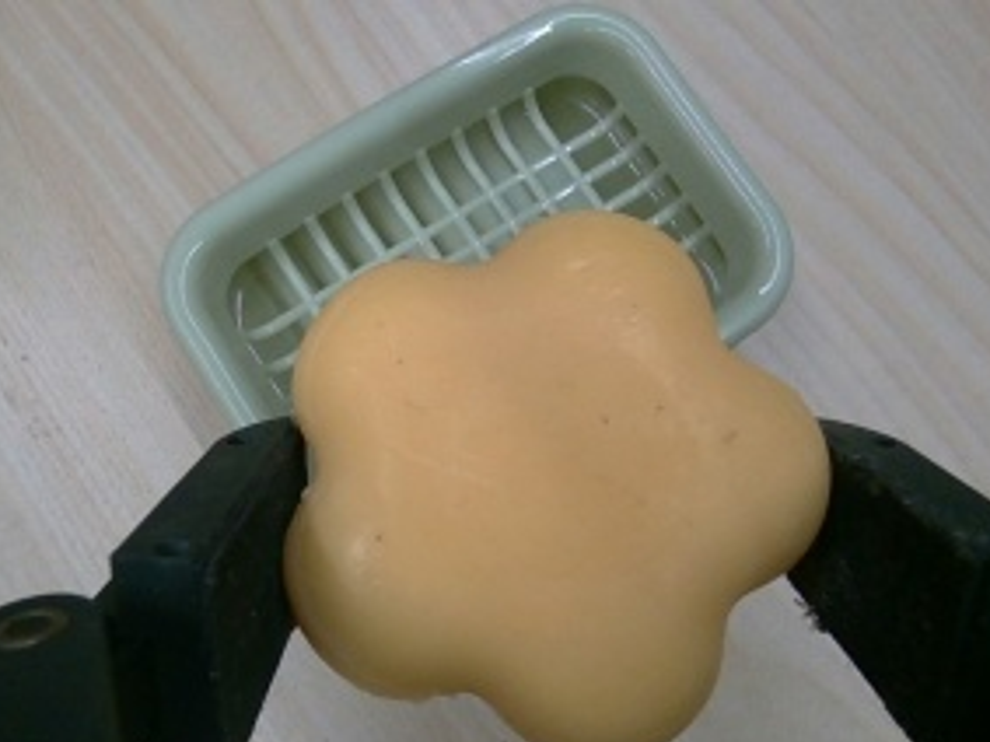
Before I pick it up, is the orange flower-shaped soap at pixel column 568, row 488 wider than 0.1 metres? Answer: no
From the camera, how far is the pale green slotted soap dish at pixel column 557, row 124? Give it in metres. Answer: Looks like 0.18 metres.
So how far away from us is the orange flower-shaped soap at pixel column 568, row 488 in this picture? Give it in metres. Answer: Approximately 0.08 metres.
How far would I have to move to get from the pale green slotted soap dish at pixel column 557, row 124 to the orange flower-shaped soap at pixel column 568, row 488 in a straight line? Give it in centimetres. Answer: About 13 centimetres, straight-line.
